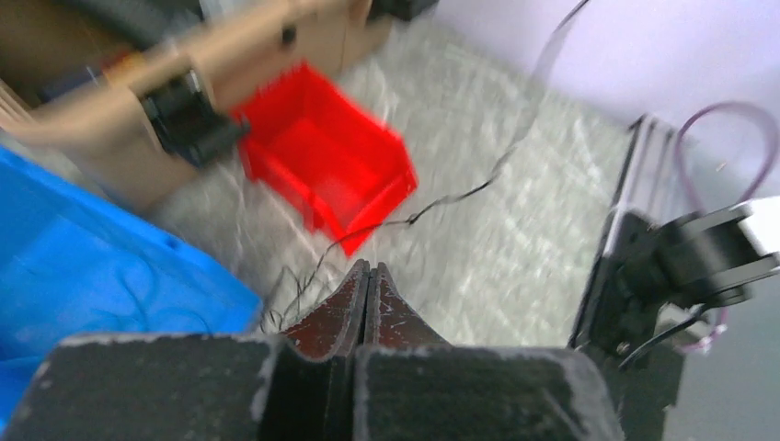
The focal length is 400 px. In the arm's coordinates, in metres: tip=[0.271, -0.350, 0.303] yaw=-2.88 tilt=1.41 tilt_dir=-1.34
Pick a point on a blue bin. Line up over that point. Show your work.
Blue bin: at (101, 275)
Where the gripper would land: (335, 378)
Offset right in the picture ≈ -0.228 m
Offset up in the picture ≈ 0.082 m
Picture right, in the arm's axes = (cos(yaw), sin(yaw)) = (cos(-2.88), sin(-2.88)) = (-0.966, -0.259)
Picture up, in the arm's axes = (-sin(yaw), cos(yaw)) = (0.259, -0.966)
Move = offset right × picture right + offset up × picture up = -0.228 × (-0.966, -0.259) + 0.082 × (0.259, -0.966) = (0.241, -0.020) m
New position = tip + move = (0.271, -0.350) + (0.241, -0.020) = (0.512, -0.370) m
Length of the move = √(0.241² + (-0.020)²) = 0.242 m
Already lined up (within 0.02 m)? 0.242 ≥ 0.02, so no
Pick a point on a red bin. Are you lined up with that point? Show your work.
Red bin: at (323, 153)
Where the gripper would land: (335, 378)
Offset right in the picture ≈ -0.034 m
Offset up in the picture ≈ 0.250 m
Picture right, in the arm's axes = (cos(yaw), sin(yaw)) = (cos(-2.88), sin(-2.88)) = (-0.966, -0.259)
Picture up, in the arm's axes = (-sin(yaw), cos(yaw)) = (0.259, -0.966)
Move = offset right × picture right + offset up × picture up = -0.034 × (-0.966, -0.259) + 0.250 × (0.259, -0.966) = (0.098, -0.233) m
New position = tip + move = (0.271, -0.350) + (0.098, -0.233) = (0.369, -0.583) m
Length of the move = √(0.098² + (-0.233)²) = 0.253 m
Lined up (within 0.02 m)? 0.253 ≥ 0.02, so no
